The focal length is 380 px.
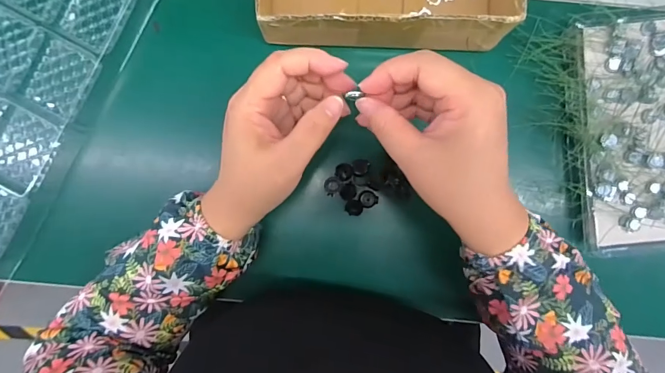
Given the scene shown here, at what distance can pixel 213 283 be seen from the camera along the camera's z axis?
27.7 centimetres

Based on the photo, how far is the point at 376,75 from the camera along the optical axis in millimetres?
222

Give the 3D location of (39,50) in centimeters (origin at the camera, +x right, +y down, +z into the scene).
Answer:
(-26.6, -12.4, 34.3)

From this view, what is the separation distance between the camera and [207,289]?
0.280 meters

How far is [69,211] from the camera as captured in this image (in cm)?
35.8

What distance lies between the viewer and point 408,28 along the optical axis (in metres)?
0.295

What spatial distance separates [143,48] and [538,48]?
0.354 m

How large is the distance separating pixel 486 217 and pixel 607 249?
0.623 ft

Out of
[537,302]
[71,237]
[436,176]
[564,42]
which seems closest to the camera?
[436,176]

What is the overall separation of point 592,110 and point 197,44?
1.180ft

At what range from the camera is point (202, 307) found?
12.27 inches

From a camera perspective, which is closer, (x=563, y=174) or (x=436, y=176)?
(x=436, y=176)

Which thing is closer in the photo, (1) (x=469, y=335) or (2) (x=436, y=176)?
(2) (x=436, y=176)

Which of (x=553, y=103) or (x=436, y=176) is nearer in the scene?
(x=436, y=176)

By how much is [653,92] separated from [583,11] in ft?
0.304

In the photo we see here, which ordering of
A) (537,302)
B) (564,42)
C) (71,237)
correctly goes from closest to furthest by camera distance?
(537,302), (564,42), (71,237)

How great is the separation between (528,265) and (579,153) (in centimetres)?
15.6

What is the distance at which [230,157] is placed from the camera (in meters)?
0.240

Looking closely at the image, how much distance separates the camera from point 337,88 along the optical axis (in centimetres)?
25.4

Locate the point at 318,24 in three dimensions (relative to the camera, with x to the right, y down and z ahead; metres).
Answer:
(-0.011, -0.127, 0.295)

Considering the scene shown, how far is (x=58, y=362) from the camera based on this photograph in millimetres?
254

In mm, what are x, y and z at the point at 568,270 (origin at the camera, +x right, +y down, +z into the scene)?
(156, 56, 249)

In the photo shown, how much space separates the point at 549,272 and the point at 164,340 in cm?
28.5
